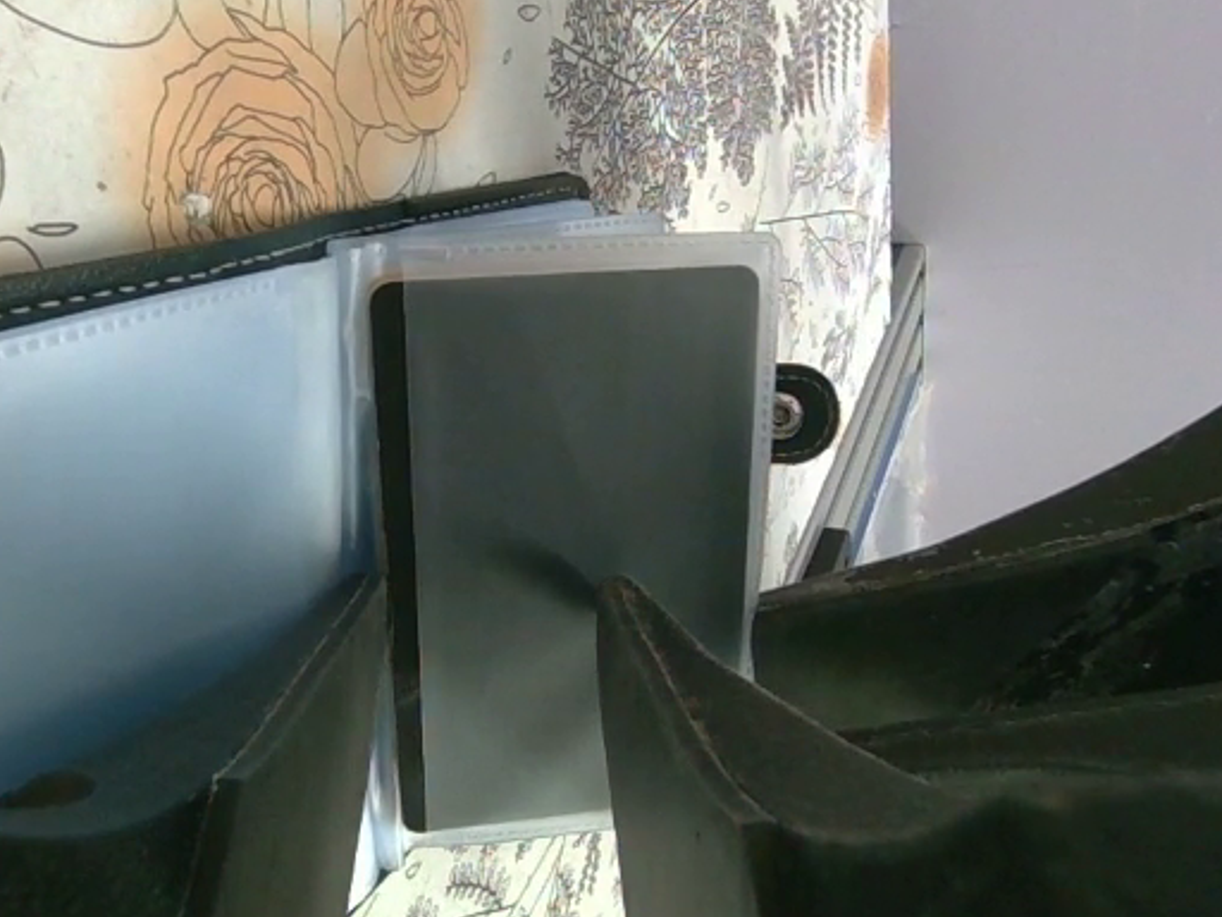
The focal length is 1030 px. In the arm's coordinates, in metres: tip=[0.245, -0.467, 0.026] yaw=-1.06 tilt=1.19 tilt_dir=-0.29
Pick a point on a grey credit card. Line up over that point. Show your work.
Grey credit card: pixel (571, 402)
Going straight down, the gripper lands at: (489, 589)
Gap right in the picture ≈ 0.003 m
Gap up in the picture ≈ 0.028 m
Picture right, in the arm's axes = (cos(yaw), sin(yaw)) = (cos(-1.06), sin(-1.06)) = (0.489, -0.872)
Picture up, in the arm's axes = (-sin(yaw), cos(yaw)) = (0.872, 0.489)
Move = gap right * picture right + gap up * picture up = 0.003 * (0.489, -0.872) + 0.028 * (0.872, 0.489) = (0.026, 0.011) m
New position = tip + move = (0.245, -0.467) + (0.026, 0.011) = (0.271, -0.456) m
Distance to move = sqrt(0.026^2 + 0.011^2) = 0.028 m
Already lined up (within 0.02 m)? 0.028 >= 0.02, so no
